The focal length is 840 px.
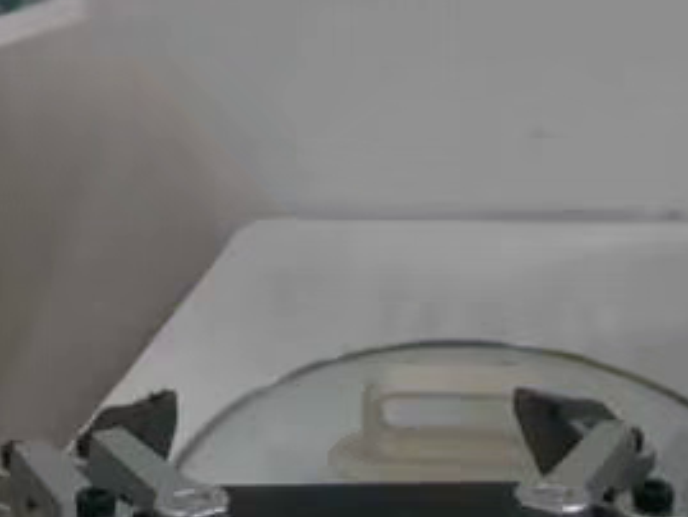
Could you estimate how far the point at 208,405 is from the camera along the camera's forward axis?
48.3 centimetres

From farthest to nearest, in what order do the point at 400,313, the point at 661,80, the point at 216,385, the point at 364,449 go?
the point at 661,80
the point at 400,313
the point at 216,385
the point at 364,449

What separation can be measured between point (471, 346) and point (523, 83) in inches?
9.99

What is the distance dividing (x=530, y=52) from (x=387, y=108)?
124mm

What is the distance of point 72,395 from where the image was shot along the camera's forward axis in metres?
0.889

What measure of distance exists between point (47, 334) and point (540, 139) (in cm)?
53.0

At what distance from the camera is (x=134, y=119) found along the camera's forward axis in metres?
0.752

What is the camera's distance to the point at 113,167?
30.51 inches

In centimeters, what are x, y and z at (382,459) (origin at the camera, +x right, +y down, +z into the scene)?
(1.7, 9.0, 38.7)

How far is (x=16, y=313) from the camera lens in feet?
2.826

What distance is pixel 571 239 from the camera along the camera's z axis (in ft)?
2.183

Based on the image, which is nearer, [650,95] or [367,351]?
[367,351]

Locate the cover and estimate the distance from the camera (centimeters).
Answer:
(479,433), 37.9 centimeters

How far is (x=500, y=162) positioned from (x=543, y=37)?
107 mm

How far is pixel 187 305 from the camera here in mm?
602

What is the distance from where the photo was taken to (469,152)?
70.4cm

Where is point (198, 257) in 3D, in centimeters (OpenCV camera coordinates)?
(-13.9, -0.2, 79.4)

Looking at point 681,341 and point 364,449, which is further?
point 681,341
